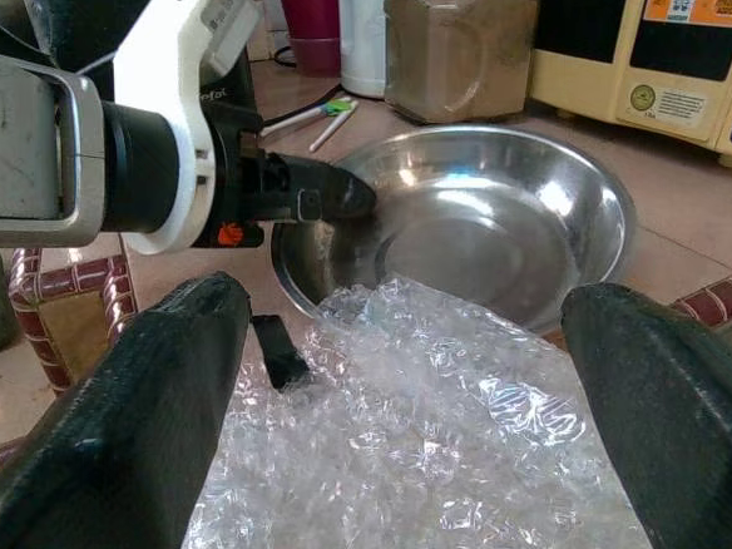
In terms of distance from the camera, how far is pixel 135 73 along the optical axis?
0.192 m

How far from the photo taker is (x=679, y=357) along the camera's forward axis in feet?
0.218

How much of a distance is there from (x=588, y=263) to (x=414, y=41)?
0.280 m

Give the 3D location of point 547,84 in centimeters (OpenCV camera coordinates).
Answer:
(16.0, -16.7, 43.9)

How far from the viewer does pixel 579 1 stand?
0.388 metres

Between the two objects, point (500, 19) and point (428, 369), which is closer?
point (428, 369)

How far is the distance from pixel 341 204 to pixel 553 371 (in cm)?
14.5

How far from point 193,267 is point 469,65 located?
280mm

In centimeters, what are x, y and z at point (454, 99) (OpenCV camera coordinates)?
(7.5, -14.8, 42.5)

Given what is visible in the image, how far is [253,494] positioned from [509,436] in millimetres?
69

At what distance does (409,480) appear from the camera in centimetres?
12.9

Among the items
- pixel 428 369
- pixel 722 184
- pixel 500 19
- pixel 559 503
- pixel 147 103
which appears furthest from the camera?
pixel 500 19

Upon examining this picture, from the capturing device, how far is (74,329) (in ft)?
0.922

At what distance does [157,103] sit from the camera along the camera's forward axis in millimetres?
183

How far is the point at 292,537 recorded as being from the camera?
0.125 meters

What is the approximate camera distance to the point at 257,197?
20.2 cm

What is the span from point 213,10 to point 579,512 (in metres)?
0.203

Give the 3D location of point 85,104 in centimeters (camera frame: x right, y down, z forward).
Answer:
(-8.5, -5.1, 15.3)

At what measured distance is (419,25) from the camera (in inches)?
16.17

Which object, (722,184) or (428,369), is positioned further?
(722,184)

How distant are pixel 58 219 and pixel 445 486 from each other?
0.439 feet

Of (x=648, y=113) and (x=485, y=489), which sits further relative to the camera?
(x=648, y=113)

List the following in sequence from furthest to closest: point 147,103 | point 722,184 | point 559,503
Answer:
1. point 722,184
2. point 147,103
3. point 559,503
